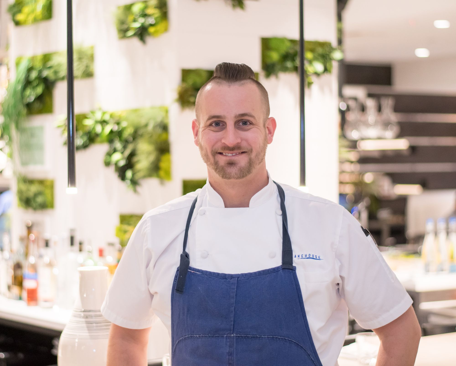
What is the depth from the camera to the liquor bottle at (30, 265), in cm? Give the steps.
Edges: (30, 233), (30, 305)
Physical span across the line of sight ≈ 38.7 cm
Span in the image = 305 - 233 = 72 px
Focal length ≈ 560 px
Distance from the camera = focal length * physical span / span in the image = 560 * 38.7 / 72 = 301.0 cm
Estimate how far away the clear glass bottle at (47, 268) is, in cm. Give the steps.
Edges: (46, 238), (46, 307)
Physical span across the line of sight ≈ 35.6 cm
Span in the image = 307 - 238 = 69 px
Distance from the camera = focal length * physical span / span in the image = 560 * 35.6 / 69 = 288.9 cm
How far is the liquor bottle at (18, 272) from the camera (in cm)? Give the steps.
Edges: (20, 238), (16, 299)
Physical span across the line of sight ≈ 35.1 cm
Span in the image = sqrt((20 - 16)^2 + (299 - 238)^2) = 61 px
Distance from the camera = focal length * physical span / span in the image = 560 * 35.1 / 61 = 322.2 cm
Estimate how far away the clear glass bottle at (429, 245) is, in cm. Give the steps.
Edges: (427, 219), (430, 272)
Physical span across the line of sight ≈ 36.8 cm
Span in the image = sqrt((430 - 427)^2 + (272 - 219)^2) = 53 px
Distance from the camera = focal length * physical span / span in the image = 560 * 36.8 / 53 = 388.8 cm
